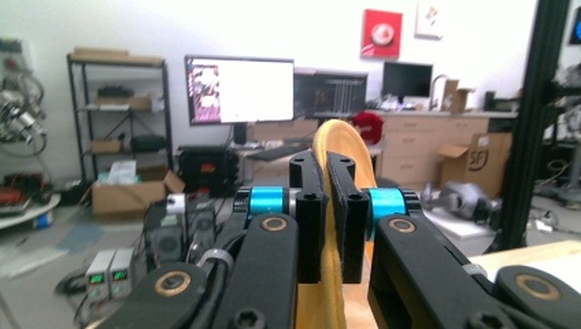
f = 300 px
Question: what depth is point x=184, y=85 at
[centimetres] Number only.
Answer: 288.7

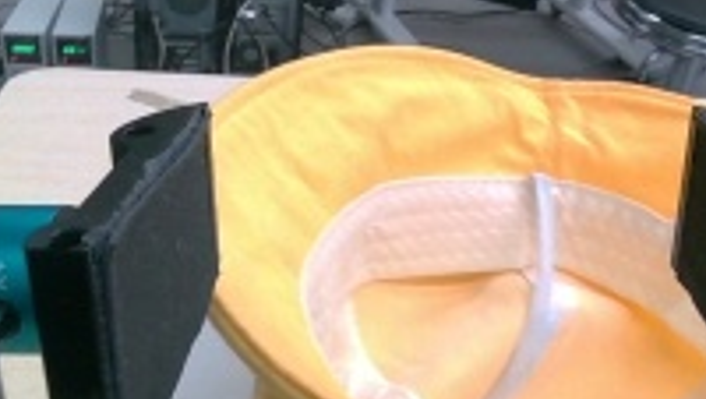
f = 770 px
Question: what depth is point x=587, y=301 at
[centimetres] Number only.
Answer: 25.5

